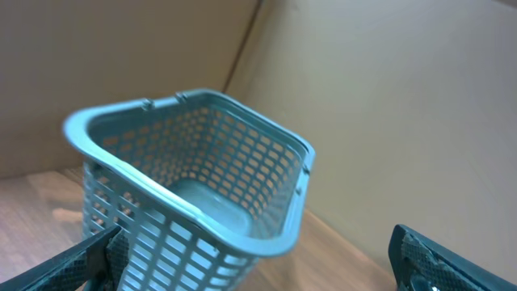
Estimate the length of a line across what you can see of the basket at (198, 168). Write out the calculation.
Physical span ≈ 34.9 cm
Edges: (83, 211), (309, 173)
Span in the image = √((309 − 83)² + (211 − 173)²) = 229 px
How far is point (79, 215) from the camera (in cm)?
50.9
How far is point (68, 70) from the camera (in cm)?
49.4
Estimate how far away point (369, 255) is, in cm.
84.8
